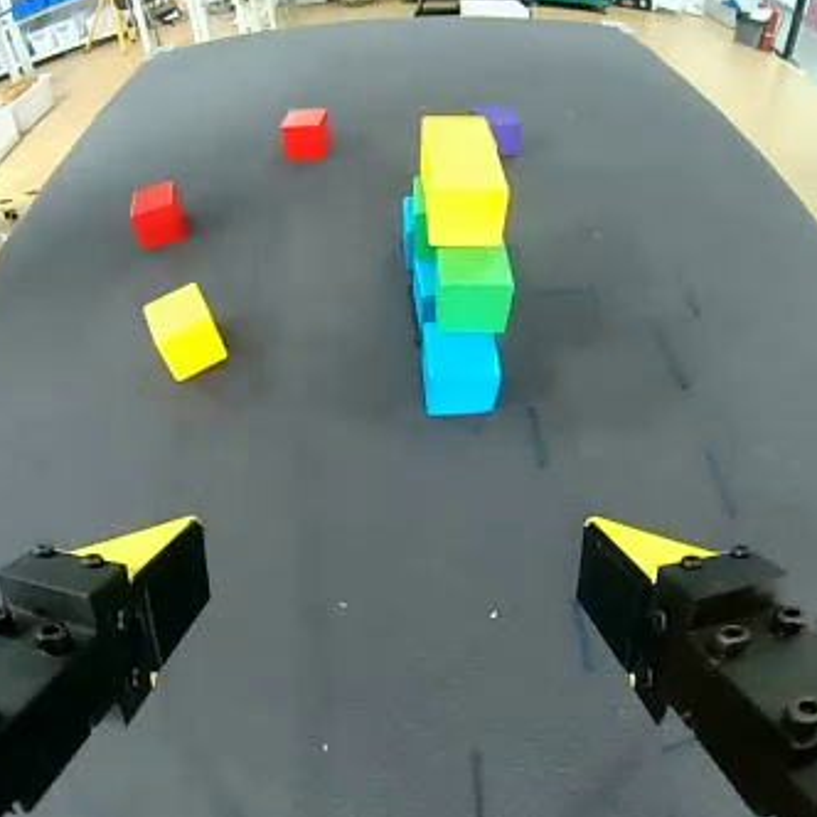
To get to the purple cube @ x=503, y=116, what vertical direction in the photo does the blue cube @ x=458, y=360 need to move in? Answer: up
quick one: does the blue cube @ x=458, y=360 move right or left to get to the red cube @ x=158, y=215? Answer: left
In the photo, is the purple cube @ x=503, y=116 right or left of the red cube @ x=158, y=215? Answer: right
Would carrying the blue cube @ x=458, y=360 to the purple cube @ x=503, y=116 move it farther from the camera or closer to the camera? Answer: farther
Image question: is the red cube @ x=158, y=215 up or down from the blue cube @ x=458, y=360? Answer: up
